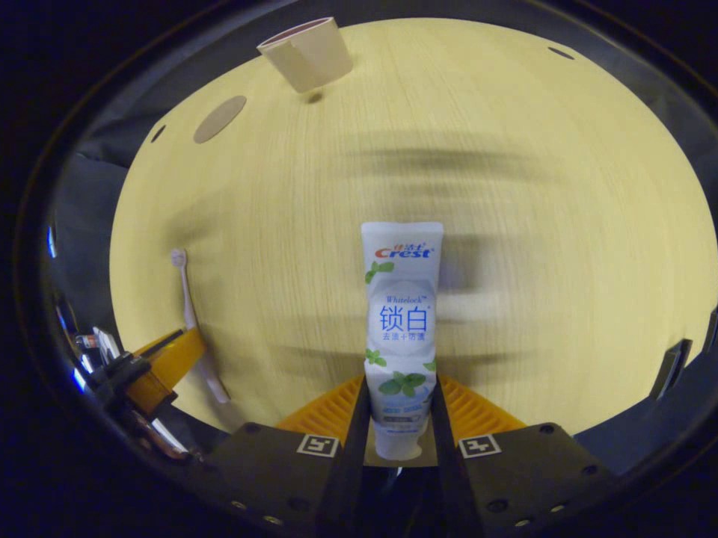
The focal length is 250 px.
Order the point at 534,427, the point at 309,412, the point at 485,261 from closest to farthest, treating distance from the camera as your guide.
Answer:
the point at 534,427
the point at 309,412
the point at 485,261

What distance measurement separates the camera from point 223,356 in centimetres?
18.2

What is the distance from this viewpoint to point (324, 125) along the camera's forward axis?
16.1 centimetres

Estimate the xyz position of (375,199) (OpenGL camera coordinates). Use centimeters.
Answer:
(0.9, 5.0, -14.7)

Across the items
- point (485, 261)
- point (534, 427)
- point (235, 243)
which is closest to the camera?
point (534, 427)

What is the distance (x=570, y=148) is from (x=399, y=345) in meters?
0.206

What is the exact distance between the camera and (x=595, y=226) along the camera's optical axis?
0.104m

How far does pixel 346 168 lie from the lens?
15.3 centimetres

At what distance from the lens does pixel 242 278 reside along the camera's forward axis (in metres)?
0.172

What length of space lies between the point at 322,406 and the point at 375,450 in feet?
0.354

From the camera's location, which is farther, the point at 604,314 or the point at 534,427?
the point at 604,314

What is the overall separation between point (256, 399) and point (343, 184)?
0.693 feet

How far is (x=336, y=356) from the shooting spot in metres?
0.150

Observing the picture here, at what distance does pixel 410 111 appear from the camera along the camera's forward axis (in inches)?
5.63

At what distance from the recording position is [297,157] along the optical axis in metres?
0.165

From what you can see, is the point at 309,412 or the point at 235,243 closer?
the point at 309,412

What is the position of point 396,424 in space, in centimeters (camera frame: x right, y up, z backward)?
(1.6, -9.7, -10.4)

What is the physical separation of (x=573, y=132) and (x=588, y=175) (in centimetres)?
4.9

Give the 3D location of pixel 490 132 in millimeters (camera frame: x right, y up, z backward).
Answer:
(88, 114, -127)

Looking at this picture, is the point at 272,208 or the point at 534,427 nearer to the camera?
the point at 534,427

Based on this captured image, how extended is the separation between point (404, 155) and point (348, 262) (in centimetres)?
9.0

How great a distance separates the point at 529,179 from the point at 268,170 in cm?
19.6

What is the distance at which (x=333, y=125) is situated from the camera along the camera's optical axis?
6.26 inches
